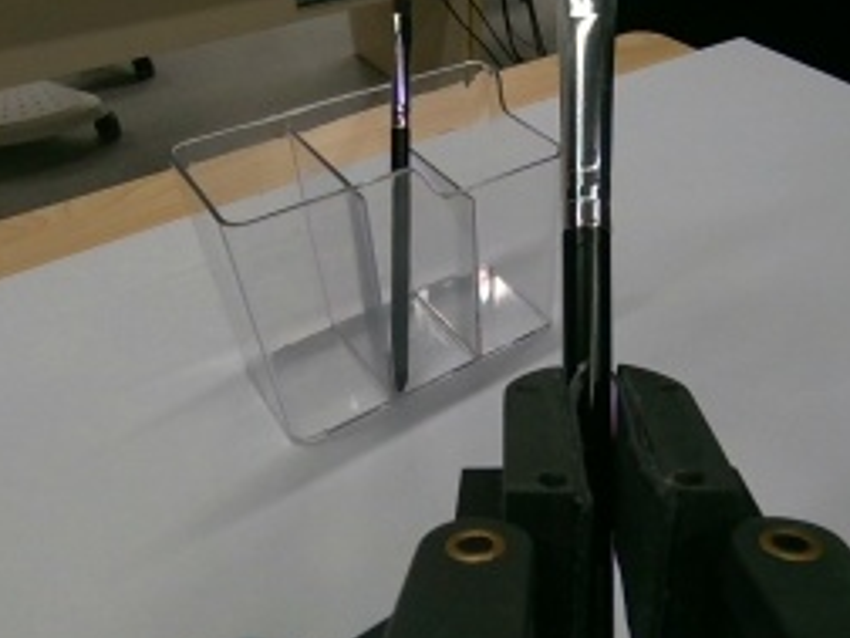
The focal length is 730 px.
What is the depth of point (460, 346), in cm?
30.2
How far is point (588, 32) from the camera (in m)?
0.10
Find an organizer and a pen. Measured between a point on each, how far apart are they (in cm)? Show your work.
Organizer: pixel (291, 177), depth ≈ 27.0 cm
Pen: pixel (403, 140), depth ≈ 27.6 cm
Gap in the image plane ≈ 4.3 cm
Depth gap = 27.6 - 27.0 = 0.6 cm
Total distance = √(gap in the image plane² + depth gap²) = √(4.3² + 0.6²) = 4.3 cm
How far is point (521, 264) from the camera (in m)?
0.29
